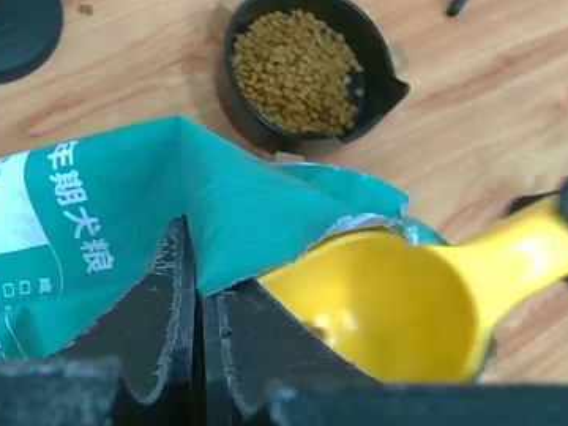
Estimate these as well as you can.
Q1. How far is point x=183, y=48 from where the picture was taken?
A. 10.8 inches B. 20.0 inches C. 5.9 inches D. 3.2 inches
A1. B. 20.0 inches

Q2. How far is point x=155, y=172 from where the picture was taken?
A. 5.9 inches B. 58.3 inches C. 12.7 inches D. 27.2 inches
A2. A. 5.9 inches

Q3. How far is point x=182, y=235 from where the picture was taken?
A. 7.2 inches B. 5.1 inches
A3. B. 5.1 inches

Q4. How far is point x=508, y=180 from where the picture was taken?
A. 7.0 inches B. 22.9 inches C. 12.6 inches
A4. B. 22.9 inches

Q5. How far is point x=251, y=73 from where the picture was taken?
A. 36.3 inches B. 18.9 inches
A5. B. 18.9 inches

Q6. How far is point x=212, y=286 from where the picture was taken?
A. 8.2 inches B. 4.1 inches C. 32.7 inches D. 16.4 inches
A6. B. 4.1 inches

